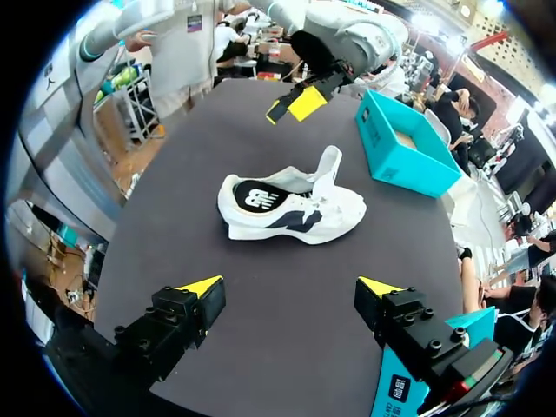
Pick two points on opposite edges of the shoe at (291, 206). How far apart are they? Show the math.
Physical size ≈ 13.9 cm
Edges: (281, 170), (302, 242)
Apparent size = √((302 - 281)² + (242 - 170)²) = 75 px
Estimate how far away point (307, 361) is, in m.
0.24
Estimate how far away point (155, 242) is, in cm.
30.3
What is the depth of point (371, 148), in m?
0.49
